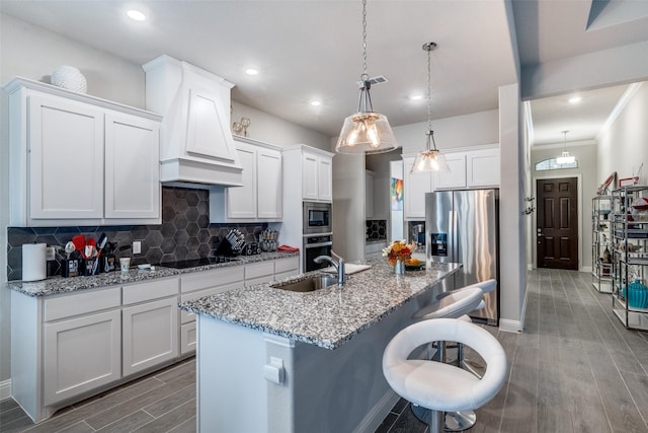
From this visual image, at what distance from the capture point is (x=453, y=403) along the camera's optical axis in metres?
1.27

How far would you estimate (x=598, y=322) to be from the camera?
4055 millimetres

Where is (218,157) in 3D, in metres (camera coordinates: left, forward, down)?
(1.07, 3.39, -0.60)

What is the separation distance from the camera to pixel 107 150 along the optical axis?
2729mm

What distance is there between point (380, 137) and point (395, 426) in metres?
1.83

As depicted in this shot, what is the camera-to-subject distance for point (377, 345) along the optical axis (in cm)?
215

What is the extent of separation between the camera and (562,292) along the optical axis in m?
5.65

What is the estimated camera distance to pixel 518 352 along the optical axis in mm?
3219

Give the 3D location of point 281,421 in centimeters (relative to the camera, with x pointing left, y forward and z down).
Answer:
(18, 143, 87)

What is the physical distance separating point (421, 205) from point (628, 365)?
2733 mm

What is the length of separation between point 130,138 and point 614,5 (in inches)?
177

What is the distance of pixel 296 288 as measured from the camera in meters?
2.32

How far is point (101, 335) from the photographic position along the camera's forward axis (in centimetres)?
244

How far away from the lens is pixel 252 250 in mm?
4047

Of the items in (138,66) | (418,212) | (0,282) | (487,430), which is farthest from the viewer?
(418,212)

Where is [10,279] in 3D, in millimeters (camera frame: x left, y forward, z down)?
(2296, 2449, 460)

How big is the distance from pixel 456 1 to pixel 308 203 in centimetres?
277

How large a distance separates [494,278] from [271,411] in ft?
11.0

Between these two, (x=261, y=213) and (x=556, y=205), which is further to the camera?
(x=556, y=205)

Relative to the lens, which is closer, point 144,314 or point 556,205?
point 144,314

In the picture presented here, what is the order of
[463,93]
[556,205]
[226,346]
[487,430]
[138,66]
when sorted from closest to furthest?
[226,346] → [487,430] → [138,66] → [463,93] → [556,205]

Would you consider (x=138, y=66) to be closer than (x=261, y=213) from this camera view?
Yes

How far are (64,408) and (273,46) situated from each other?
124 inches
